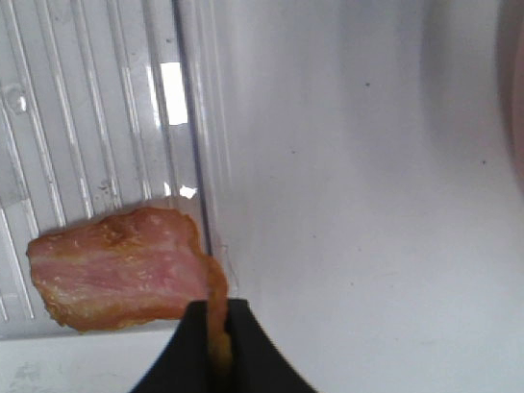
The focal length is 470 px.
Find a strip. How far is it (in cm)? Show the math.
Pixel: (115, 270)
Edges: (34, 284), (204, 254)
Apparent size = √((204 - 34)² + (284 - 254)²) = 173 px
Real size ≈ 6.5 cm
Distance = focal length × real size / apparent size = 470 × 6.5 / 173 = 17.7 cm
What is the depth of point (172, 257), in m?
0.167
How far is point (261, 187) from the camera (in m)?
0.167
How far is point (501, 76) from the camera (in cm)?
15.0
